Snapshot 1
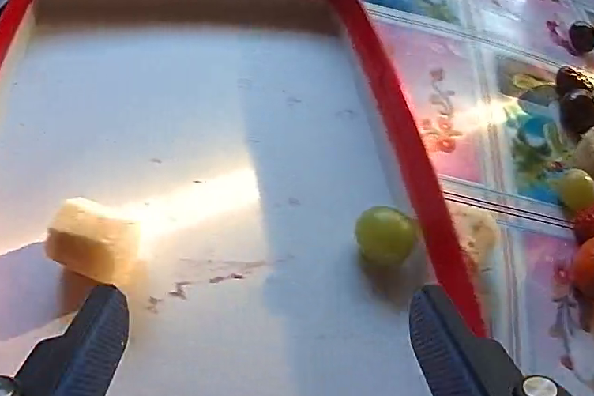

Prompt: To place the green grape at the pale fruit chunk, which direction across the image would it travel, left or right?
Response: left

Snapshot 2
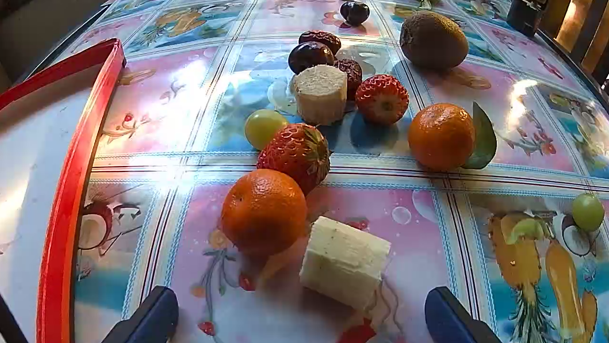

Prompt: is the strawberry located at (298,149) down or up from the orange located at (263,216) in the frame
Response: up

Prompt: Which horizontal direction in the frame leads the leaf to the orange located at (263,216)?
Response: left

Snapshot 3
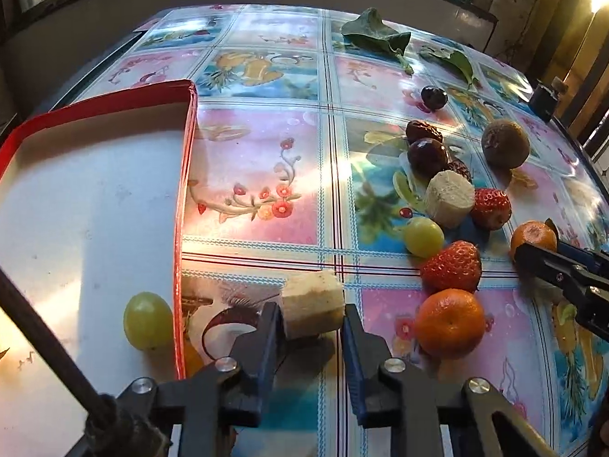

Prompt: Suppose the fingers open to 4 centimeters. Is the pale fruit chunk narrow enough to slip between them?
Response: yes

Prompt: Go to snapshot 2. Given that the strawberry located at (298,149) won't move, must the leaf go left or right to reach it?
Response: left

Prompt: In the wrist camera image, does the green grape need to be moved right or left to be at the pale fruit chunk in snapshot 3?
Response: right

